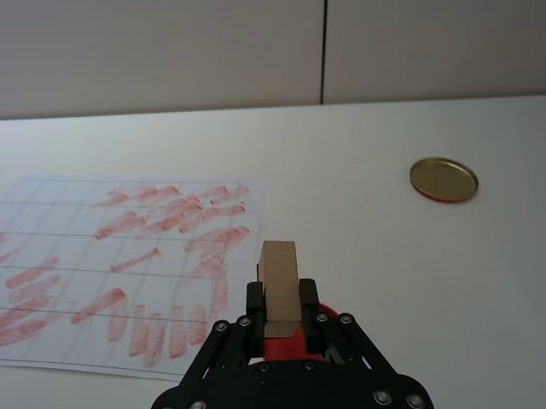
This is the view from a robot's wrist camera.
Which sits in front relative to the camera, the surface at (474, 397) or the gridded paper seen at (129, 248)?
surface at (474, 397)
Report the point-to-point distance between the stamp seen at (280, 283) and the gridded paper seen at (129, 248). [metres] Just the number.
0.205
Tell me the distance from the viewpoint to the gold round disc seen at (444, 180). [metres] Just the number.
0.360
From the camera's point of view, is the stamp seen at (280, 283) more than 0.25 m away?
No
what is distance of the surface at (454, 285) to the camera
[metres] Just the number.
0.280
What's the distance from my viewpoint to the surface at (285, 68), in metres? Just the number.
0.441
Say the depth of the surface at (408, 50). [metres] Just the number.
0.426
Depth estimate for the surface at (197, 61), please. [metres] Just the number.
0.432
